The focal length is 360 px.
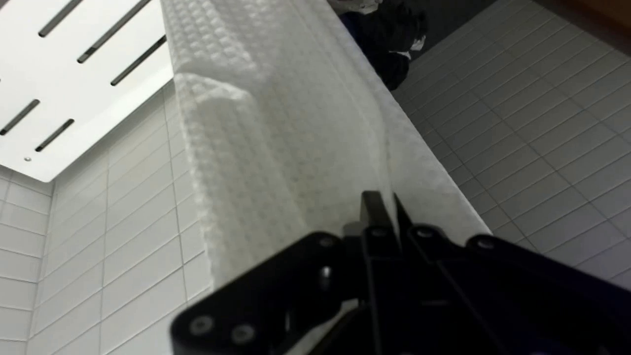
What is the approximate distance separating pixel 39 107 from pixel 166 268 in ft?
1.921

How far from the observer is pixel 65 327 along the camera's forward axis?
0.749 meters

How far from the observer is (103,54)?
35.14 inches

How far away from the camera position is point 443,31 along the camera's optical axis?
5.844ft

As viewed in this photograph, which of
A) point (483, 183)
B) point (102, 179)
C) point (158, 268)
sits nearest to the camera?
point (158, 268)

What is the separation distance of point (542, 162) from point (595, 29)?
0.573 m

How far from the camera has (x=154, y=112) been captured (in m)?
1.030

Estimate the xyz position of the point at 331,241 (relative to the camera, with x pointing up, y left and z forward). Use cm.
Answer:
(-2.1, -0.5, 11.7)

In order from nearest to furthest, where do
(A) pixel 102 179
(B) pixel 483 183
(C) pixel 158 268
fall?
(C) pixel 158 268
(A) pixel 102 179
(B) pixel 483 183

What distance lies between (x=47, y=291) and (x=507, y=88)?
1.716 m

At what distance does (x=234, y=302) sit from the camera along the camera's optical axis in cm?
9.0

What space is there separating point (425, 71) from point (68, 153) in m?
1.537

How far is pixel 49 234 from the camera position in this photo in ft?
3.168

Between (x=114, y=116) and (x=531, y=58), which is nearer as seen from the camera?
(x=114, y=116)

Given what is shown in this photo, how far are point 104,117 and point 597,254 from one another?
5.173 feet

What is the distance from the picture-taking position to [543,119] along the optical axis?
4.622ft

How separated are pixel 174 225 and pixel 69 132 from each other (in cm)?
50.4

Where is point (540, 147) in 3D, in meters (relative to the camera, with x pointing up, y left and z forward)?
(0.118, -0.851, 1.379)

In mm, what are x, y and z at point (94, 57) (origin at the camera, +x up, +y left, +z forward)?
(296, 543, 885)

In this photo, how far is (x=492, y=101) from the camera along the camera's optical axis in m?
1.547

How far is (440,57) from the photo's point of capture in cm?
178.1

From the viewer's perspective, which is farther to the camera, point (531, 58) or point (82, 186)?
point (531, 58)
